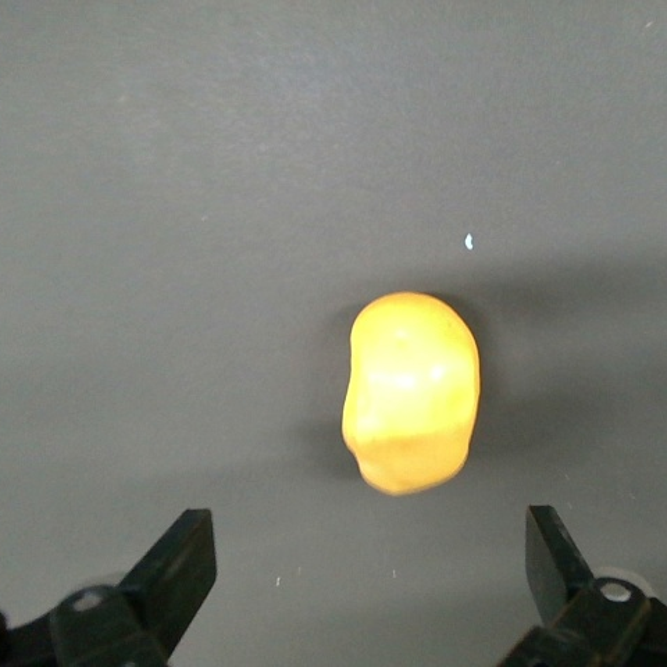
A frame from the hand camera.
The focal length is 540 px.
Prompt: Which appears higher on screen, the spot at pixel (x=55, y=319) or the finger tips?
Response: the spot at pixel (x=55, y=319)

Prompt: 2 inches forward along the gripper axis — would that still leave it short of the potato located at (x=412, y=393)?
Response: yes

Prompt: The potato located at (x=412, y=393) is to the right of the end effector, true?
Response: yes

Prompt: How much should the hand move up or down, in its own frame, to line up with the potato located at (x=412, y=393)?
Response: 1.3 inches up

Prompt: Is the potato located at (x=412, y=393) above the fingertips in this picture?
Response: yes

